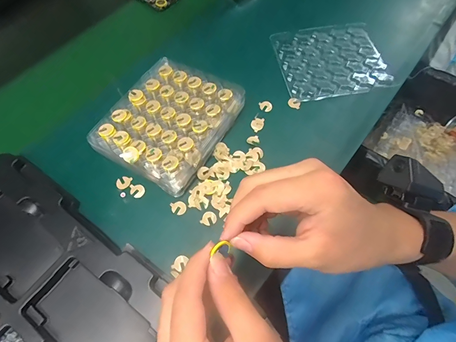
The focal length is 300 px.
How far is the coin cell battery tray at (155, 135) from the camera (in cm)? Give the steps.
Edge pixels: (201, 70), (130, 170)
True size ≈ 16.9 cm
Size in pixels = sqrt((201 - 130)^2 + (170 - 70)^2) = 123 px
Depth = focal length * true size / size in pixels = 300 * 16.9 / 123 = 41.2 cm
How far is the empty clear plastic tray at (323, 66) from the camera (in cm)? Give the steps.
Edge pixels: (280, 69), (380, 53)
True size ≈ 16.3 cm
Size in pixels = sqrt((380 - 280)^2 + (69 - 53)^2) = 101 px
Depth = focal length * true size / size in pixels = 300 * 16.3 / 101 = 48.4 cm
